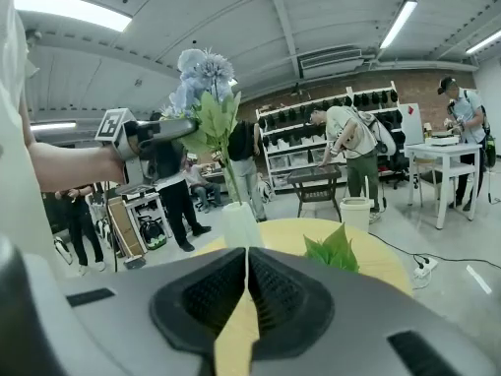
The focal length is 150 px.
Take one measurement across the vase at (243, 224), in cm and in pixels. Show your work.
Real size ≈ 5.7 cm
Endpoints: (224, 226), (257, 223)
Apparent size = √((257 − 224)² + (226 − 223)²) = 33 px
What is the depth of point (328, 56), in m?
2.260
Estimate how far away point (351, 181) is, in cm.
155.6
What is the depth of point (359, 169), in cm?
142.8
